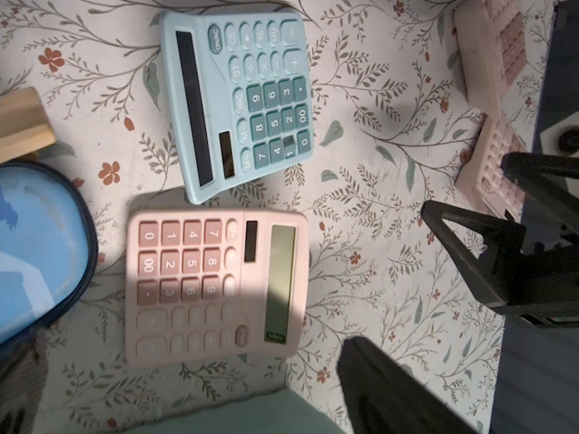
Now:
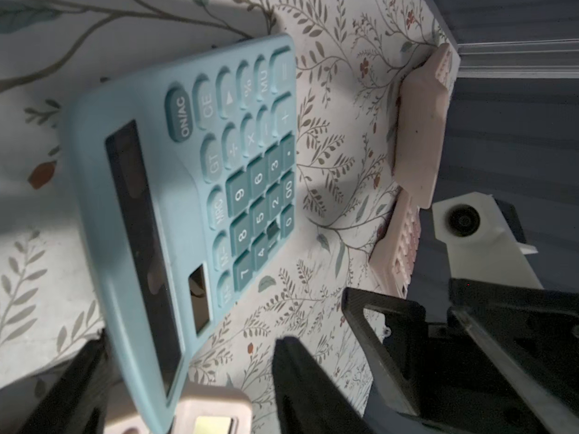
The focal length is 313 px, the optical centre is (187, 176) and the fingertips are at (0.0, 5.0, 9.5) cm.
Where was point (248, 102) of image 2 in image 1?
[262, 44]
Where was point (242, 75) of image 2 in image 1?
[257, 28]
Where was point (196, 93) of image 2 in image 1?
[225, 30]
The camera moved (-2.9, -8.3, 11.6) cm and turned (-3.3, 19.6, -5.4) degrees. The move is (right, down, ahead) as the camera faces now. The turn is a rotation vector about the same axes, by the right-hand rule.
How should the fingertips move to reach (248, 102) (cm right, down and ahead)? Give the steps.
In image 1: (262, 44)
Lens distortion: small, but non-square pixels can throw off triangulation
Depth ~ 12.4 cm
Right of the camera ~ 2.4 cm
Down from the camera ~ -2.7 cm
From the fingertips = (right, down, depth) - fingertips = (2.4, -2.7, 12.4) - (0.0, 5.0, 9.5) = (2.4, -7.7, 2.9) cm
Would the fingertips close on that exact spot? no
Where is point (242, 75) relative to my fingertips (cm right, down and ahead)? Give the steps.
In image 1: (257, 28)
Lens distortion: small, but non-square pixels can throw off triangulation
Depth ~ 11.9 cm
Right of the camera ~ 2.1 cm
Down from the camera ~ -3.6 cm
From the fingertips = (right, down, depth) - fingertips = (2.1, -3.6, 11.9) - (0.0, 5.0, 9.5) = (2.1, -8.6, 2.4) cm
Would the fingertips close on that exact spot? no
